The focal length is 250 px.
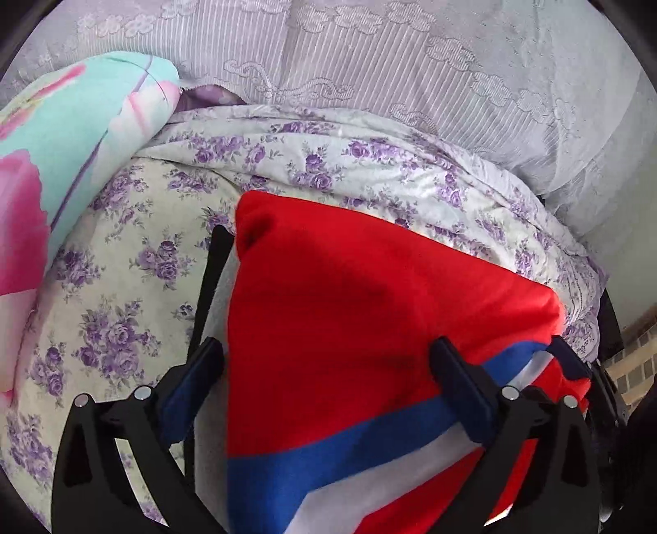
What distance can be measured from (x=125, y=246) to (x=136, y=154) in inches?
5.47

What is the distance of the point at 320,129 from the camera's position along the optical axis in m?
0.26

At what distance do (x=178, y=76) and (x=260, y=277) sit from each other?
0.30 m

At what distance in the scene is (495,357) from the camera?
11.2cm

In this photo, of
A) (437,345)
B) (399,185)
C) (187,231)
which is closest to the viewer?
(437,345)

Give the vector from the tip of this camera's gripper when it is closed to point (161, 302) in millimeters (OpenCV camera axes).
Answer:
(-144, -7, 58)

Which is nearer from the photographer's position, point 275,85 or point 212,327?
point 212,327

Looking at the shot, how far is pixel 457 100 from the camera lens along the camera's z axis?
0.733ft

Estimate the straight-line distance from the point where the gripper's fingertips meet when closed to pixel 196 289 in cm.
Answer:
13.9

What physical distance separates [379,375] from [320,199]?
20.8 centimetres

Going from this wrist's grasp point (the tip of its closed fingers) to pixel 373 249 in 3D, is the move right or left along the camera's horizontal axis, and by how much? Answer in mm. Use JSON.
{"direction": "right", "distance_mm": 25}

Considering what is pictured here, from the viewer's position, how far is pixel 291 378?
0.332 ft

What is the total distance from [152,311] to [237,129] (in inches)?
8.94

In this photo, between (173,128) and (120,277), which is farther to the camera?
(173,128)

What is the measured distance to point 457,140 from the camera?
10.49 inches

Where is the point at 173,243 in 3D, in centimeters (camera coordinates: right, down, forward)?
(-14.7, -2.6, 21.4)

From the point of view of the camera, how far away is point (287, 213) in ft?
0.42

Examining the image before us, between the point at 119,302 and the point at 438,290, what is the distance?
9.83 inches

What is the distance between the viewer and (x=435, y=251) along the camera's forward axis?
13.3 centimetres

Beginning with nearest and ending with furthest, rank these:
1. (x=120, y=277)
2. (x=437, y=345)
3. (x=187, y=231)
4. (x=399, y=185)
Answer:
(x=437, y=345)
(x=120, y=277)
(x=187, y=231)
(x=399, y=185)

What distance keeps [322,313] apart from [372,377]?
0.122 ft

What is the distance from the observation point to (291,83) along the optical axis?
26.4 centimetres

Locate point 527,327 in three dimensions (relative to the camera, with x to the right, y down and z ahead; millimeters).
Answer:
(132, 37, 122)

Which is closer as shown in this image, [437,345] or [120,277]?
[437,345]

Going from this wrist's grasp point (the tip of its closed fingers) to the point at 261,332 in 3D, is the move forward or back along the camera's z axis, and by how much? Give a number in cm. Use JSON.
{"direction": "back", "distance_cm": 2.1}

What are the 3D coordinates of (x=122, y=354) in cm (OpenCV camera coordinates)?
(-16.9, 7.0, 15.2)

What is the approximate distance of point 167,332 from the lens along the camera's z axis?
180 mm
